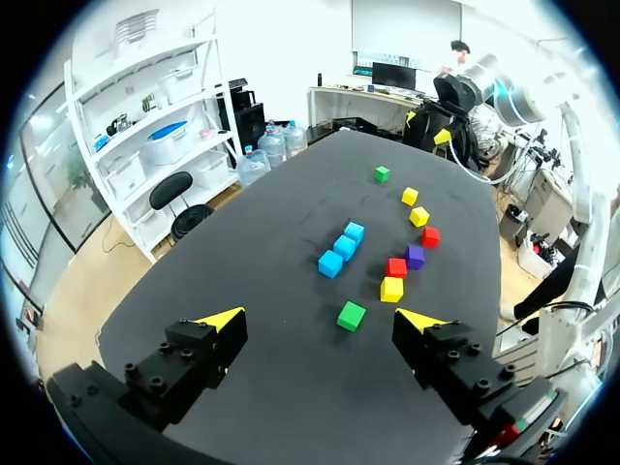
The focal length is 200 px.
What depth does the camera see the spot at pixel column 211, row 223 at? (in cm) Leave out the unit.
44.1

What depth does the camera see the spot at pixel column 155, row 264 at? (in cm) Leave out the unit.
35.6

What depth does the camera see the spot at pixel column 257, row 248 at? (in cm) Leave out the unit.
39.0

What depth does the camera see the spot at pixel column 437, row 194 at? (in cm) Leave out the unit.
50.7

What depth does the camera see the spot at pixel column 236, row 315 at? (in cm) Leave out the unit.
9.2

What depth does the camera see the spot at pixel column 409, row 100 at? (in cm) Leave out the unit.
189.2

